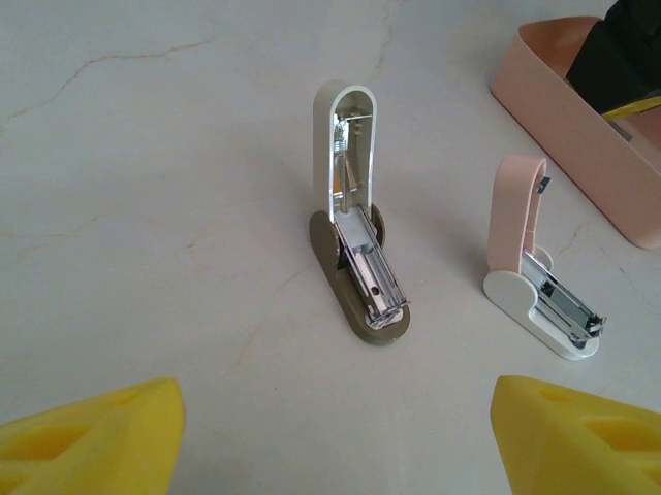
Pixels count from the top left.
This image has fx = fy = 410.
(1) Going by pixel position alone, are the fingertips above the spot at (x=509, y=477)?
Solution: yes
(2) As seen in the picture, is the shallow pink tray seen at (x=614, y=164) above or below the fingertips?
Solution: above
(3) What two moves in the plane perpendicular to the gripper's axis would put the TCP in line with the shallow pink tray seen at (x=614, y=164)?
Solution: right by 17.3cm, then up by 1.0cm
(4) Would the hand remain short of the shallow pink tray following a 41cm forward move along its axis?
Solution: no
